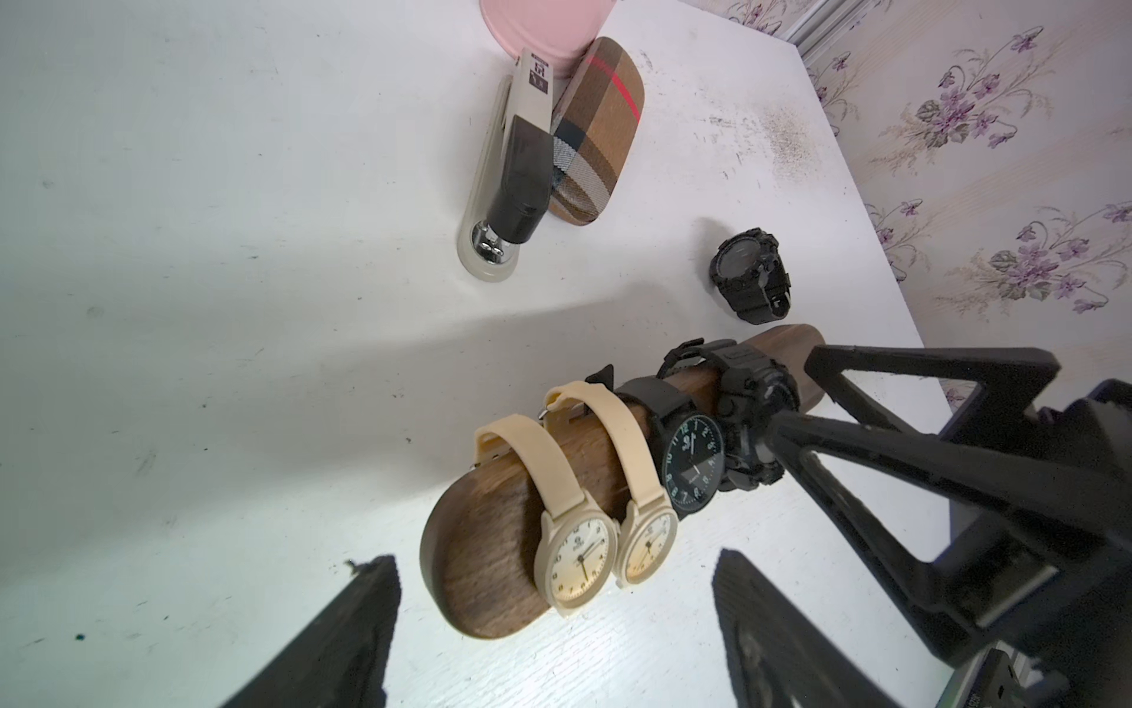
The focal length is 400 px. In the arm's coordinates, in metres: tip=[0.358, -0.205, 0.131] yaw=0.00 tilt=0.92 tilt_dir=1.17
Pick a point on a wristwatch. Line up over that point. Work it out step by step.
Wristwatch: pixel (575, 554)
Going straight down, the gripper lands at: (508, 557)
Error right in the image ≈ 0.022 m
Error up in the image ≈ 0.000 m
Image right, in the arm's axes = (cos(yaw), sin(yaw)) = (cos(0.00), sin(0.00)) = (1.000, 0.000)
Image up, in the arm's axes = (-sin(yaw), cos(yaw)) = (0.000, 1.000)
Move = error right × image right + error up × image up = 0.022 × (1.000, 0.000) + 0.000 × (0.000, 1.000) = (0.022, 0.000) m
Target = tip + move = (0.358, -0.205) + (0.022, 0.000) = (0.380, -0.205) m
Distance to move = √(0.022² + 0.000²) = 0.022 m
Lined up before the move (within 0.02 m)? 0.022 ≥ 0.02, so no
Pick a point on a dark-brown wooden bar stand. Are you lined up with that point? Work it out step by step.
Dark-brown wooden bar stand: pixel (481, 529)
Going straight down, the gripper lands at: (508, 557)
Error right in the image ≈ -0.010 m
Error up in the image ≈ 0.008 m
Image right, in the arm's axes = (cos(yaw), sin(yaw)) = (cos(0.00), sin(0.00)) = (1.000, 0.000)
Image up, in the arm's axes = (-sin(yaw), cos(yaw)) = (0.000, 1.000)
Move = error right × image right + error up × image up = -0.010 × (1.000, 0.000) + 0.008 × (0.000, 1.000) = (-0.010, 0.008) m
Target = tip + move = (0.358, -0.205) + (-0.010, 0.008) = (0.348, -0.197) m
Distance to move = √((-0.010)² + 0.008²) = 0.013 m
Lined up (within 0.02 m)? 0.013 < 0.02, so yes
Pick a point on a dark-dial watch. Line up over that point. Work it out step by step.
Dark-dial watch: pixel (685, 441)
Going straight down, the gripper lands at: (508, 557)
Error right in the image ≈ 0.074 m
Error up in the image ≈ 0.037 m
Image right, in the arm's axes = (cos(yaw), sin(yaw)) = (cos(0.00), sin(0.00)) = (1.000, 0.000)
Image up, in the arm's axes = (-sin(yaw), cos(yaw)) = (0.000, 1.000)
Move = error right × image right + error up × image up = 0.074 × (1.000, 0.000) + 0.037 × (0.000, 1.000) = (0.074, 0.037) m
Target = tip + move = (0.358, -0.205) + (0.074, 0.037) = (0.432, -0.168) m
Distance to move = √(0.074² + 0.037²) = 0.083 m
Lined up before the move (within 0.02 m)? 0.083 ≥ 0.02, so no
